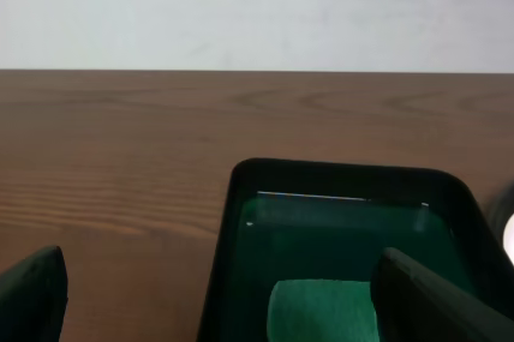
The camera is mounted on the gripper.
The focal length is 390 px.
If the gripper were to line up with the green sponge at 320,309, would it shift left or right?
right
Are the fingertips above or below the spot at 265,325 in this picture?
Above.
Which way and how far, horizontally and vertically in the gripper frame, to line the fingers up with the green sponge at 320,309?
59 mm right; 121 mm down.
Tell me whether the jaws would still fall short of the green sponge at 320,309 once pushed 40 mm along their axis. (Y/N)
Y.
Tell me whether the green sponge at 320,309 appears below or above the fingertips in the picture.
Below.
